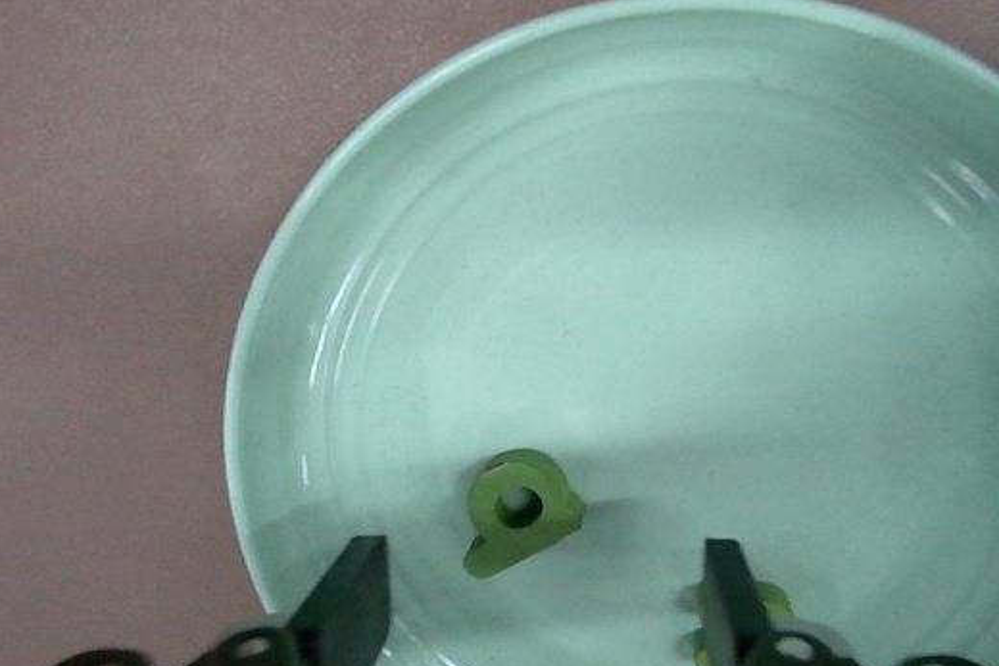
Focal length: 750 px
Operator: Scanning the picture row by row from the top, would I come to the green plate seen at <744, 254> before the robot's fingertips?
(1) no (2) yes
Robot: (2) yes
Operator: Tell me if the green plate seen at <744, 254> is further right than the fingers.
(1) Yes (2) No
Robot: (1) Yes
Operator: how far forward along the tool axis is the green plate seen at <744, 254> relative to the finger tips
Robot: 0.008 m
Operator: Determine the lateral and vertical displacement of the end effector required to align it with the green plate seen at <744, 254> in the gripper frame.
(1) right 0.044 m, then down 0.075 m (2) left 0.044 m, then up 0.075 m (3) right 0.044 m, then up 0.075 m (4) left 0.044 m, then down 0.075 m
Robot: (3) right 0.044 m, then up 0.075 m
